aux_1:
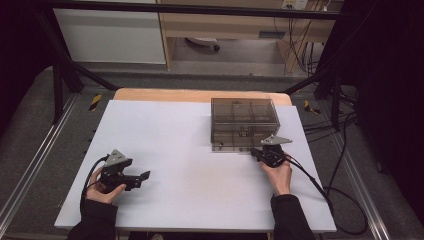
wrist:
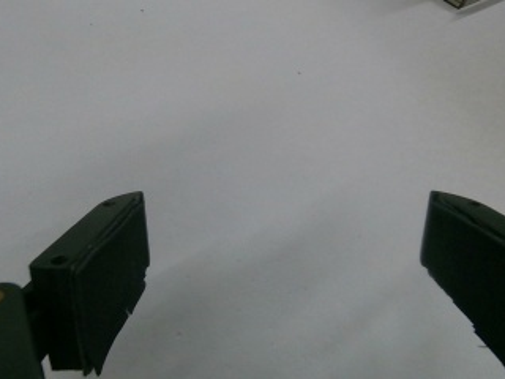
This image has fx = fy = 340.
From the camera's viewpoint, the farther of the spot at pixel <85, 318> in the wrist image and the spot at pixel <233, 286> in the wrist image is the spot at pixel <233, 286> in the wrist image.
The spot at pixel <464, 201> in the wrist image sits 8.5 centimeters from the camera.
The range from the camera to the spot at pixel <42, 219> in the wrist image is 13.3 centimeters.
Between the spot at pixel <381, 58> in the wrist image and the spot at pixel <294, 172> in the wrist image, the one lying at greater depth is the spot at pixel <381, 58> in the wrist image.
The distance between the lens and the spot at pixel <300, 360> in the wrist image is 11.5 centimeters.
